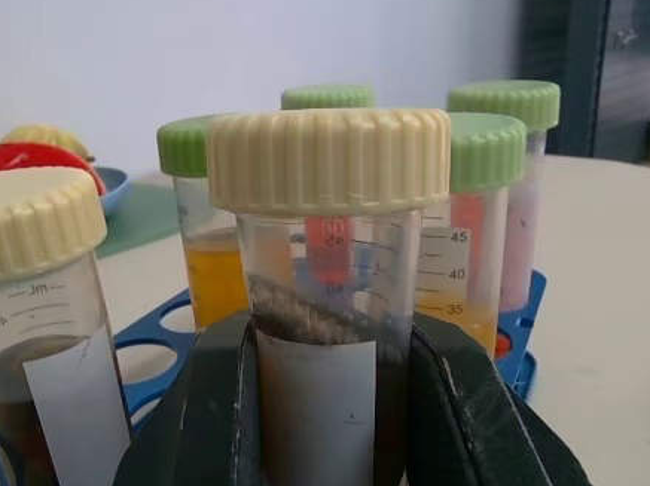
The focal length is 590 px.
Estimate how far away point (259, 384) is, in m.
0.084
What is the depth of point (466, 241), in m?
0.130
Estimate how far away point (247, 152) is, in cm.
7.4
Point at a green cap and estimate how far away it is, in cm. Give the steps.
Location: (531, 103)
Opposite edges: (448, 106), (558, 106)
Apparent size = 558 - 448 = 110 px
Actual size ~ 3.1 cm
Depth = focal length * actual size / apparent size = 590 * 3.1 / 110 = 16.6 cm
